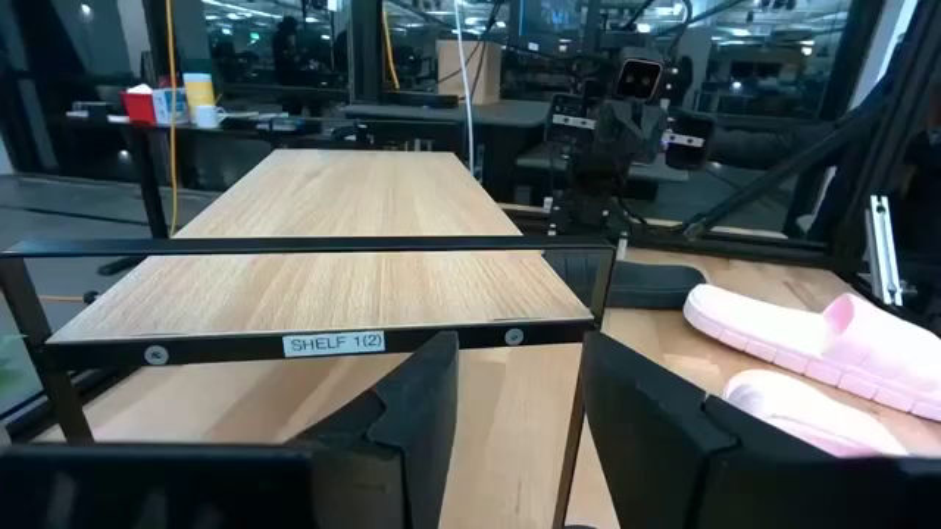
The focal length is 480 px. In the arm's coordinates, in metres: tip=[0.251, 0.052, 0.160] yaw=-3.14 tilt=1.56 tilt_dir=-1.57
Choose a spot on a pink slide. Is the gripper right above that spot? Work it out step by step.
Pink slide: at (847, 346)
Going straight down, the gripper lands at: (506, 461)
Error right in the picture ≈ 0.314 m
Error up in the picture ≈ 0.256 m
Picture right, in the arm's axes = (cos(yaw), sin(yaw)) = (cos(-3.14), sin(-3.14)) = (-1.000, -0.002)
Picture up, in the arm's axes = (-sin(yaw), cos(yaw)) = (0.002, -1.000)
Move = error right · picture right + error up · picture up = 0.314 · (-1.000, -0.002) + 0.256 · (0.002, -1.000) = (-0.313, -0.257) m
Goal = tip + move = (0.251, 0.052) + (-0.313, -0.257) = (-0.062, -0.205) m
Length of the move = √((-0.313)² + (-0.257)²) = 0.405 m
Lined up (within 0.02 m)? 0.405 ≥ 0.02, so no
